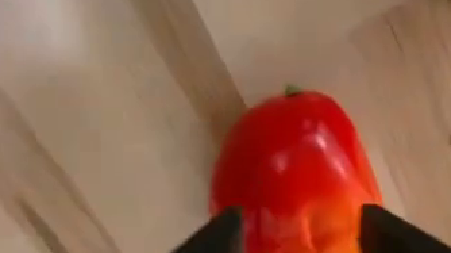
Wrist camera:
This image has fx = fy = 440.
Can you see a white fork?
No
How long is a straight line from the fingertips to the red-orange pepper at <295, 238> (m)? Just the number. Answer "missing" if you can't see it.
0.02
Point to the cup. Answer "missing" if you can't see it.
missing
